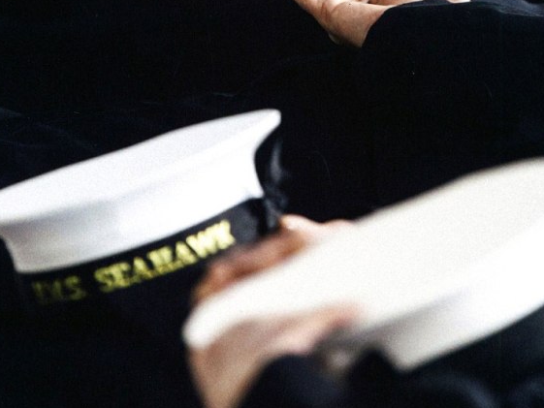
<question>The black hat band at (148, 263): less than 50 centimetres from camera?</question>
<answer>nope</answer>
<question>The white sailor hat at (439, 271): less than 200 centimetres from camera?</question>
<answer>yep</answer>
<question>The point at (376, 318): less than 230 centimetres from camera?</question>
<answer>yep</answer>
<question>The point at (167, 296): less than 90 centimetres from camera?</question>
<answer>nope</answer>
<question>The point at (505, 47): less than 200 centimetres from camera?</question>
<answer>yep</answer>
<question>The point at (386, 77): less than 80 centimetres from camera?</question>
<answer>nope</answer>
